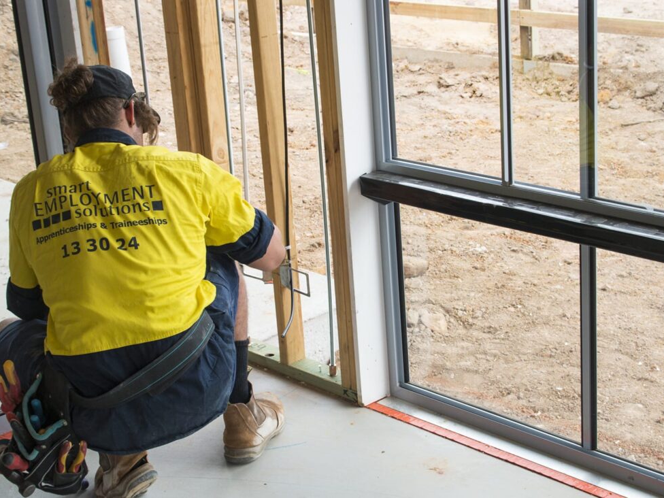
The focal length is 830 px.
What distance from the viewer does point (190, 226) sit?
2.15m

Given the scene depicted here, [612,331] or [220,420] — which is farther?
[220,420]

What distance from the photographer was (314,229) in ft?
13.6

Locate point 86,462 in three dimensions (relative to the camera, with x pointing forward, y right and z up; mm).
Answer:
(2748, -808, -705)

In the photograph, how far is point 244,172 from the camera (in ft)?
10.2

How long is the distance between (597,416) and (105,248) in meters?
1.49

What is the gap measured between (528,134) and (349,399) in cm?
117

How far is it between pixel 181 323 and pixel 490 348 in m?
1.06

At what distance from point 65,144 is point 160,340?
1.47 metres

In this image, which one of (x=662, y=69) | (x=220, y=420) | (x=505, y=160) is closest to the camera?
(x=662, y=69)

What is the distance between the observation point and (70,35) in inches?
128

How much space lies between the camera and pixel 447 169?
2.60m

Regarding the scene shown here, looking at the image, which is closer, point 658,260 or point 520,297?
point 658,260

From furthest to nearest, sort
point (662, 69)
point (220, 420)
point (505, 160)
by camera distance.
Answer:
point (220, 420), point (505, 160), point (662, 69)

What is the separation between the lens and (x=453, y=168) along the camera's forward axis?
2.59 meters

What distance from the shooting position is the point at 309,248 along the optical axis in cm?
405

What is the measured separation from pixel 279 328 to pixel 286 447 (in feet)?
1.77

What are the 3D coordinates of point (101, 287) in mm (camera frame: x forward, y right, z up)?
(2059, -569, -95)

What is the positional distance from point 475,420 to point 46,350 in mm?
1392

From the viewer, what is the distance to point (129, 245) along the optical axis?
2071 millimetres

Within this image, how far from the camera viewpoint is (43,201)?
2.11 metres

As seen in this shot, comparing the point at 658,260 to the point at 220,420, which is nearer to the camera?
the point at 658,260

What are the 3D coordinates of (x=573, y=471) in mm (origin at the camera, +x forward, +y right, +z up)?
(2481, 722, -665)
